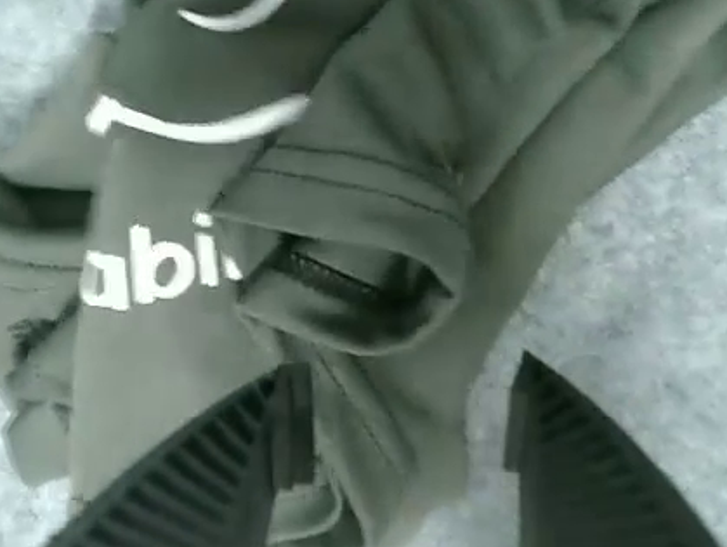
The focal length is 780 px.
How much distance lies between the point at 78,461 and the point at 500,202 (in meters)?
0.120

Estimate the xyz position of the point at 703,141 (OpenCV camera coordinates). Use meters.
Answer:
(0.082, -0.032, 0.189)

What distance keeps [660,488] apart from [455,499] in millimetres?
126

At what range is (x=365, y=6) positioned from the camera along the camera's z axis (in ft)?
0.537

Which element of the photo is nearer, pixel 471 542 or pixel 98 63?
pixel 98 63

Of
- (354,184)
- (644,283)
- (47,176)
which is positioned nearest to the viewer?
(354,184)

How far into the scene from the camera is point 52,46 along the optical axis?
0.609 feet

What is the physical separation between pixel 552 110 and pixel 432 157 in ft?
0.098

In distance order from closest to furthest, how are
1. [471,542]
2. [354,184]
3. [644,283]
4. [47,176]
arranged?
[354,184] < [47,176] < [644,283] < [471,542]

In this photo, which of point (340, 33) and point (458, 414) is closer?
point (340, 33)

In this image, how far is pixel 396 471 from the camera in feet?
0.618

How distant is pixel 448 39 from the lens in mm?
162

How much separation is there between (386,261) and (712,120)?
8.7cm

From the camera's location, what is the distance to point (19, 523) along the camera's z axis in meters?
0.227

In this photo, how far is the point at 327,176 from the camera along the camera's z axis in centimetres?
15.9

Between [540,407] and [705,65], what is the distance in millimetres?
93

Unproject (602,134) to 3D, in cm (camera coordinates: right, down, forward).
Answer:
(5.2, -3.0, 17.1)

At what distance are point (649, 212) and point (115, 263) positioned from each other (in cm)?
12.8

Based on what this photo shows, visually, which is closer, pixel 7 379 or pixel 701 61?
pixel 701 61

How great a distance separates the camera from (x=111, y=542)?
9.1 cm

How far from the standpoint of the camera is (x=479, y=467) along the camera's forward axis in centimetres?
21.8

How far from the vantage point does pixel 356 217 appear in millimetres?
158

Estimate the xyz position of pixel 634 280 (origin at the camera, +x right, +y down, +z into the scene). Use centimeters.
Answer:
(6.9, 0.2, 20.0)
